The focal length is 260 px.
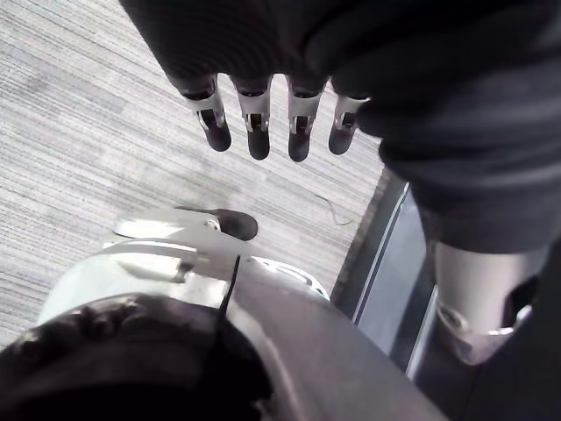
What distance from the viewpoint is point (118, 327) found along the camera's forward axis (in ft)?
0.309

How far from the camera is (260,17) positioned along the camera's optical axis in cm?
6.4

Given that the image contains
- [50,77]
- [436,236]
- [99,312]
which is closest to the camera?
[436,236]

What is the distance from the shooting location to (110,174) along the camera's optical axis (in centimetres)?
51.6

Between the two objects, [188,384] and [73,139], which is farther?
[73,139]

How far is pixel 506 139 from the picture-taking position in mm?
52

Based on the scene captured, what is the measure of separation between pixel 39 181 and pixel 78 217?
91mm

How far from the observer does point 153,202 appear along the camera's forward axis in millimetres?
538

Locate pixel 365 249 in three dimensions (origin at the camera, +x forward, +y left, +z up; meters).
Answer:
(0.597, -0.171, -0.071)

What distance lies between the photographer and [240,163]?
0.579 m

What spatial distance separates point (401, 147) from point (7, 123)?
0.689m

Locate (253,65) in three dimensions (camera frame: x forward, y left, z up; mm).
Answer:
(85, 11, 48)

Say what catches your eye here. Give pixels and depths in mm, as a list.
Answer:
- floor [87,115]: 503 mm

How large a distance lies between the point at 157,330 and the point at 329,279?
0.564 metres

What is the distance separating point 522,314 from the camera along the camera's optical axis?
0.263 feet

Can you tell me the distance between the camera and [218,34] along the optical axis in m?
0.072

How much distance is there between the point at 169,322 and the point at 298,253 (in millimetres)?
521

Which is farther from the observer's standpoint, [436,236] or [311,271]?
[311,271]
